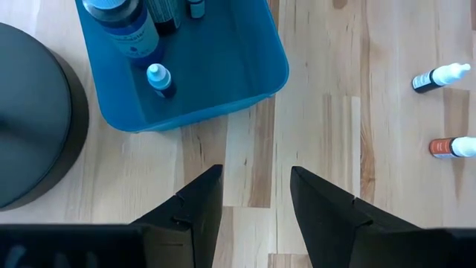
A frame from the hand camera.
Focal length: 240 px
Question: How much should the hand move up or down, in its own frame, to line up with the teal box at x=187, y=68? In mm, please. Leave out the unit. Count up as positive.
Answer: 38

Question: How far do the fingertips need to slide left or right to match up with the teal box at x=187, y=68? In mm, please. Leave out the unit. Count right as positive.
Answer: -61

Question: Estimate how much forward motion is left before the fingertips draw level with the teal box at x=187, y=68. In mm, please. Leave out the unit.
Answer: 140

